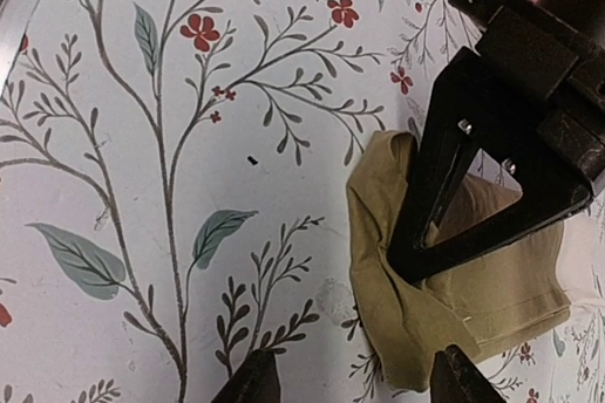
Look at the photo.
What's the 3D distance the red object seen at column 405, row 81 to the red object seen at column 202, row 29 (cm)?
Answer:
10.5 centimetres
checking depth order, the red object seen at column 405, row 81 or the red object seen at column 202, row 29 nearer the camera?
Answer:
the red object seen at column 202, row 29
